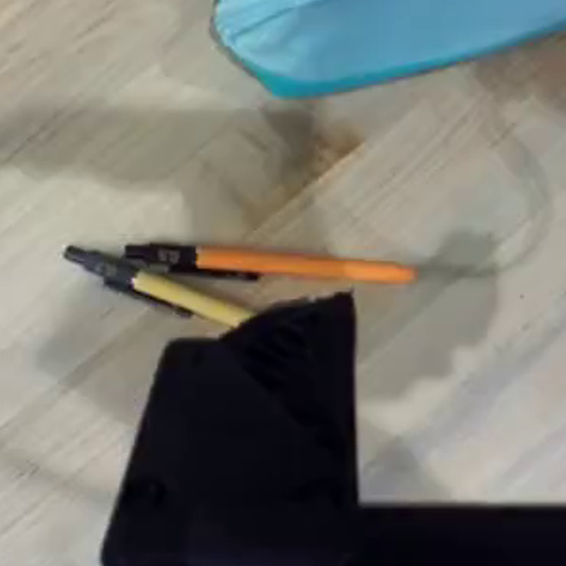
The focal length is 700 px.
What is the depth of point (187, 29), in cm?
33.5
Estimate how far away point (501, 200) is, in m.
0.385
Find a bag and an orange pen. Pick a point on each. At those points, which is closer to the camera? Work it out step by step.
Bag: at (361, 2), depth ≈ 28.2 cm
Orange pen: at (187, 259), depth ≈ 33.5 cm
Comparison: 28.2 < 33.5
Closer: bag
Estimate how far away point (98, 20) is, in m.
0.324
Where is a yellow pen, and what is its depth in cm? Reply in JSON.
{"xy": [110, 269], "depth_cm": 32.7}
